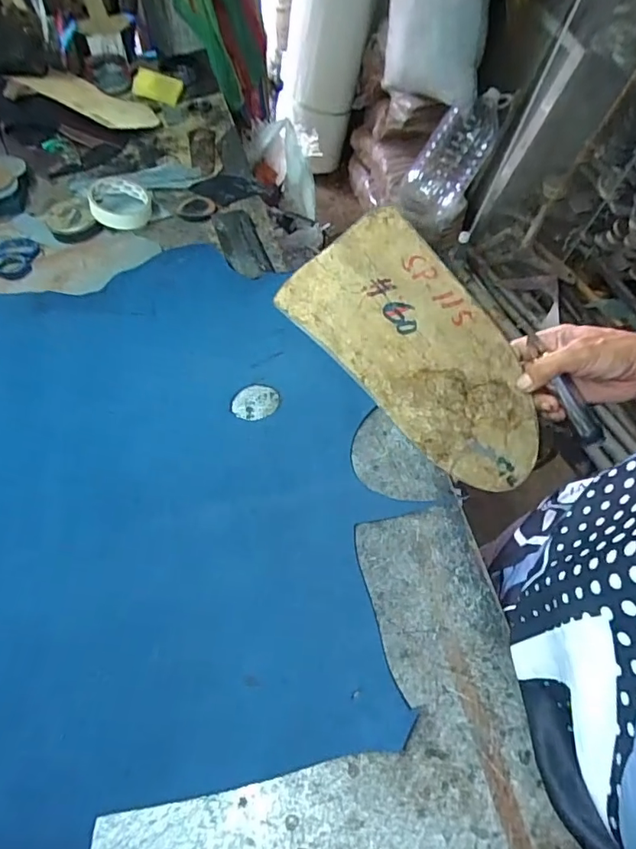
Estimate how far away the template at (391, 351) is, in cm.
47.4
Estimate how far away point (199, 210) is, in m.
0.760
